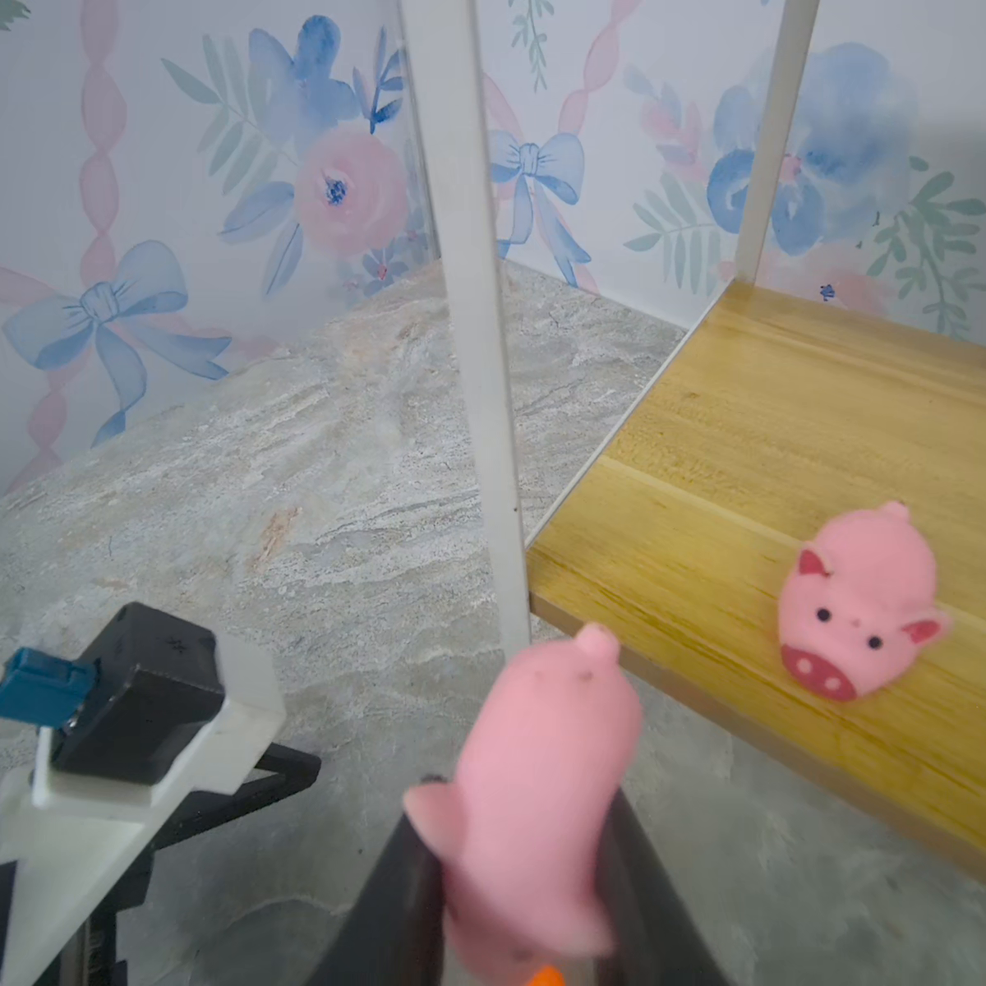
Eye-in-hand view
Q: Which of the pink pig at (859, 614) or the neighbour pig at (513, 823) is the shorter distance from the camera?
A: The neighbour pig.
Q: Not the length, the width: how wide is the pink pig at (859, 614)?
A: 3.9 centimeters.
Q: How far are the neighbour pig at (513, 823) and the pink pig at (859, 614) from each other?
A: 9.4 centimeters.
